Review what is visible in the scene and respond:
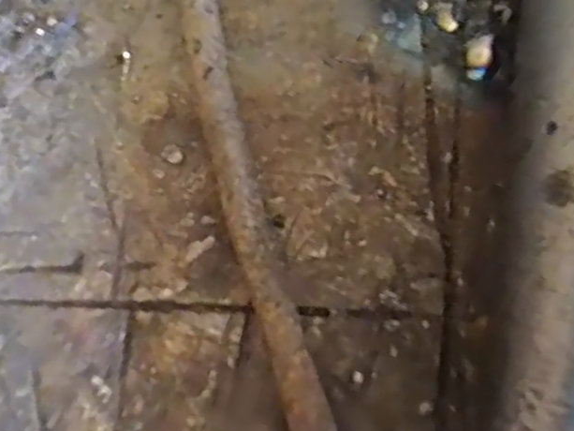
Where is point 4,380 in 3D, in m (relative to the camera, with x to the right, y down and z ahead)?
(-0.040, 0.023, 0.097)

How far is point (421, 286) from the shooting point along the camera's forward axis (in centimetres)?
10.4

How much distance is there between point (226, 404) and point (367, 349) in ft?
0.071

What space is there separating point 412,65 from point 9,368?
0.251ft

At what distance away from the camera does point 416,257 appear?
0.105m

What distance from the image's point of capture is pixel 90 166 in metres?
0.106

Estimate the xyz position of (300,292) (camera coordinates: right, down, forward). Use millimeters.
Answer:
(2, 11, 103)

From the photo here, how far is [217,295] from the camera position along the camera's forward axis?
0.337 feet

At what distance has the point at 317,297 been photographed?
0.337 feet

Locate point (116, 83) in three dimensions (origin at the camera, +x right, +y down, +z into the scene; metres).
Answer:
(-0.027, -0.021, 0.109)

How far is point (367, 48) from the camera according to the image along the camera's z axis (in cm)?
11.3

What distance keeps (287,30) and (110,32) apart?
2.9 centimetres

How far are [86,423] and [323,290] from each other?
38 mm

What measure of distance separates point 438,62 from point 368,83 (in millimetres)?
12

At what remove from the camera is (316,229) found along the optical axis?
0.345 ft

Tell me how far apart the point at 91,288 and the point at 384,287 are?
1.70 inches

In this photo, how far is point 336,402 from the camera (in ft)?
0.326

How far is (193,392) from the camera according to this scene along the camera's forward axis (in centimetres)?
9.9
